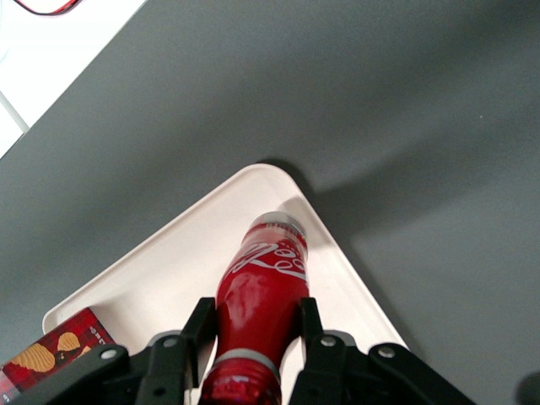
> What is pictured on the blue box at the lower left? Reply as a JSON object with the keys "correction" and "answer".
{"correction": "The box at the lower left is dark red, not blue.", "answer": "Golden-brown, ridged pieces of food are pictured on it."}
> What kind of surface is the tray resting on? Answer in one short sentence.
The tray rests on a plain, dark grey surface.
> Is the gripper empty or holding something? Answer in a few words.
Holding something
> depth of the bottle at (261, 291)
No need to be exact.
5 inches.
